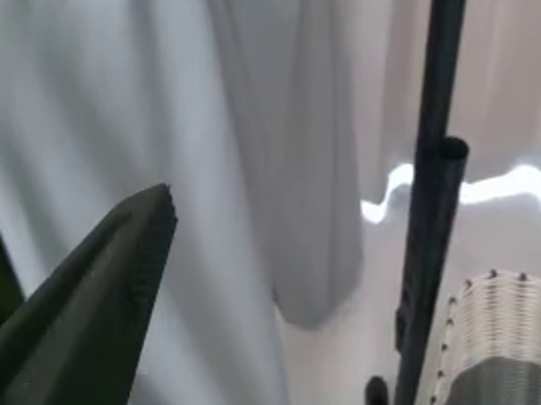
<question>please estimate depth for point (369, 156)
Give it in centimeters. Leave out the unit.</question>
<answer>128.4</answer>
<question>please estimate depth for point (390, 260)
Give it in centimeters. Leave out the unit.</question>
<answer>131.2</answer>
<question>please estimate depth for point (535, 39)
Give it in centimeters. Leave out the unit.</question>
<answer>113.3</answer>
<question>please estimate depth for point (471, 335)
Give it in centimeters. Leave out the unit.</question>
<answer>81.0</answer>
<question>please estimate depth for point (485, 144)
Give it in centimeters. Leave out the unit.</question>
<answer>134.2</answer>
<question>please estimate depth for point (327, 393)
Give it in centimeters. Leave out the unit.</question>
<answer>113.4</answer>
